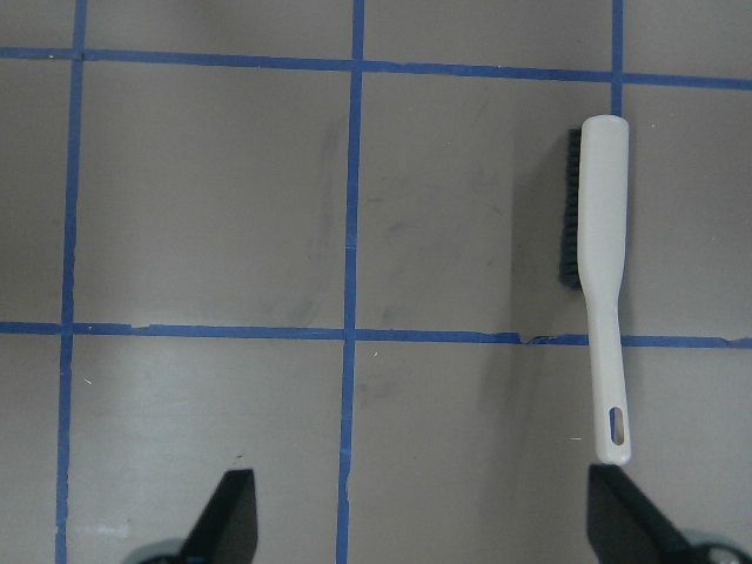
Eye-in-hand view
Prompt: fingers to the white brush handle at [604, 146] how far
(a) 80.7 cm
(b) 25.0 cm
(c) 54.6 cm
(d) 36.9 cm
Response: (d)

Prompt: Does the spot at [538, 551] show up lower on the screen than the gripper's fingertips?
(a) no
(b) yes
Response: (b)

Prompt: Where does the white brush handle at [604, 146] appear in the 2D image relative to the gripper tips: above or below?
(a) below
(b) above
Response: (b)

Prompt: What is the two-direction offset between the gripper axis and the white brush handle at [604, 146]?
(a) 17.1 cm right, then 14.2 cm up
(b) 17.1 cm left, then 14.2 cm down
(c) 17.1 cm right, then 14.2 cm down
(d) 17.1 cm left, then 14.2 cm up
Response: (a)

